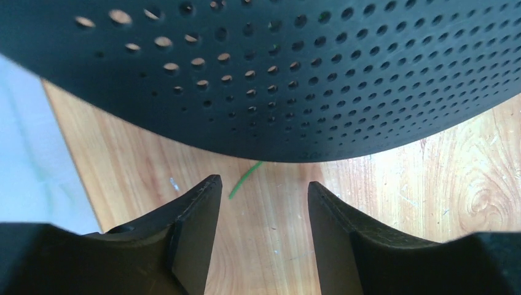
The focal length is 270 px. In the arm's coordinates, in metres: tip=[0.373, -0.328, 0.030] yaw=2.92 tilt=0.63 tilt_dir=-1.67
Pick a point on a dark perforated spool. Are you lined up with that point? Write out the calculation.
Dark perforated spool: at (282, 80)
Going straight down, the gripper lands at: (266, 174)
Error right in the picture ≈ 0.011 m
Error up in the picture ≈ 0.056 m
Picture right, in the arm's axes = (cos(yaw), sin(yaw)) = (cos(2.92), sin(2.92)) = (-0.976, 0.220)
Picture up, in the arm's axes = (-sin(yaw), cos(yaw)) = (-0.220, -0.976)
Move = error right · picture right + error up · picture up = 0.011 · (-0.976, 0.220) + 0.056 · (-0.220, -0.976) = (-0.023, -0.052) m
New position = tip + move = (0.373, -0.328) + (-0.023, -0.052) = (0.350, -0.380) m
Length of the move = √((-0.023)² + (-0.052)²) = 0.057 m
Lined up (within 0.02 m)? 0.057 ≥ 0.02, so no
